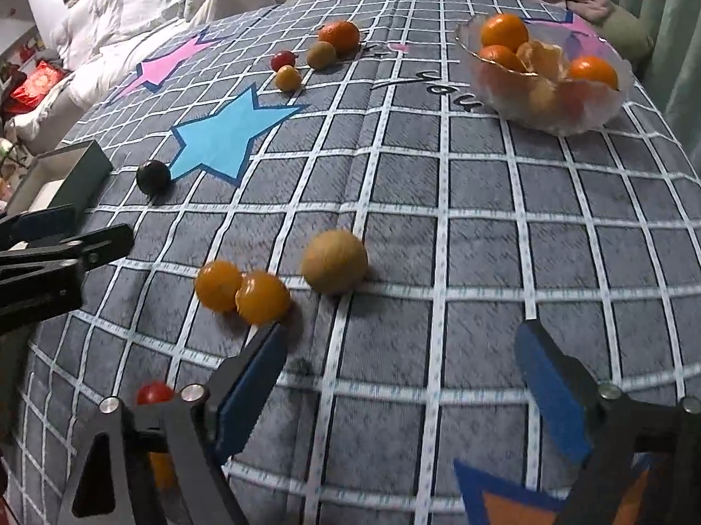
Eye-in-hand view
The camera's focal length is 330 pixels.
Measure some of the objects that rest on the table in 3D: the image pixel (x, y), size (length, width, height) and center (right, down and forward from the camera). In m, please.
small orange fruit: [217, 284]; [0.021, 0.019, 0.019]; [-0.059, 0.013, 0.141] m
brown round fruit: [334, 261]; [0.026, 0.020, 0.022]; [-0.005, 0.003, 0.134] m

